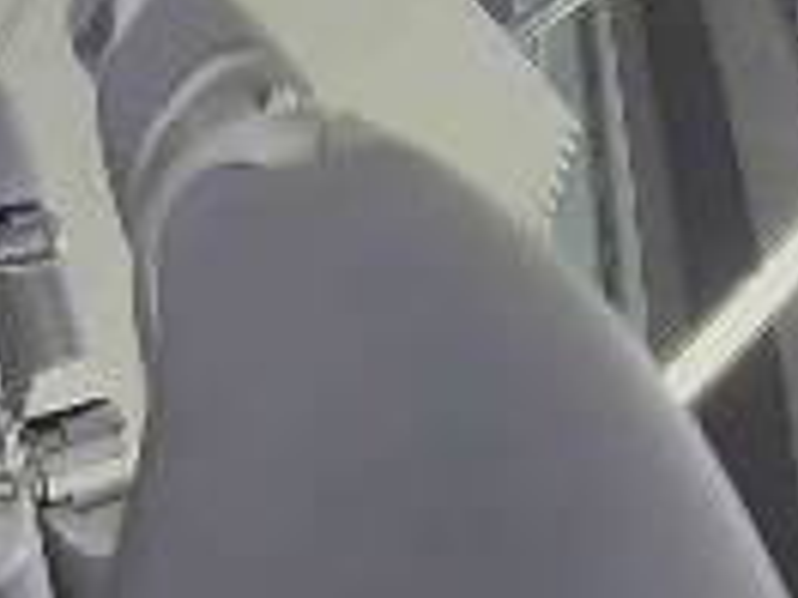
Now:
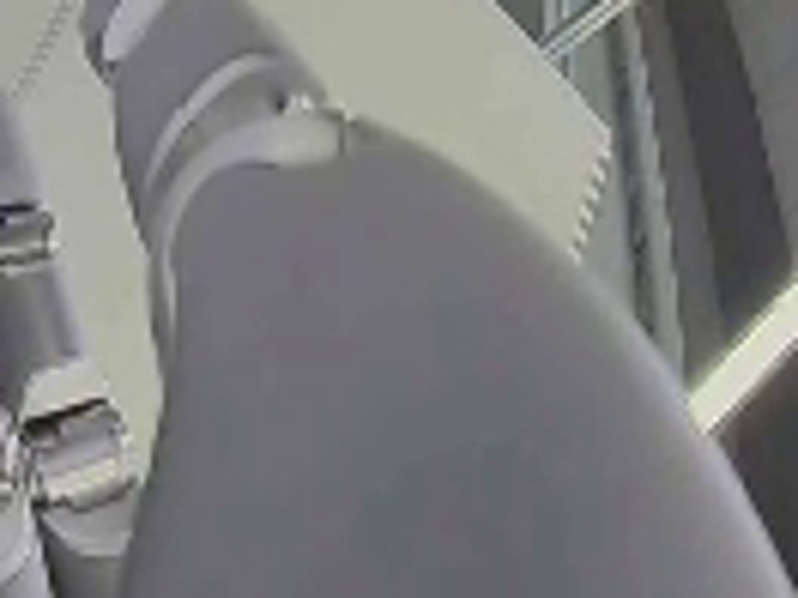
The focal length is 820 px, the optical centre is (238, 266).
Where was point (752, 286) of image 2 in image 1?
[718, 277]
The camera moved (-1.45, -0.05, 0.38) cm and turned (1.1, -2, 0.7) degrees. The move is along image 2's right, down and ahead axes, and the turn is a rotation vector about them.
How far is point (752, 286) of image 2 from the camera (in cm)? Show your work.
Match in image 1: (718, 277)
Lens distortion: too large to triangulate
Estimated depth ~ 245.4 cm
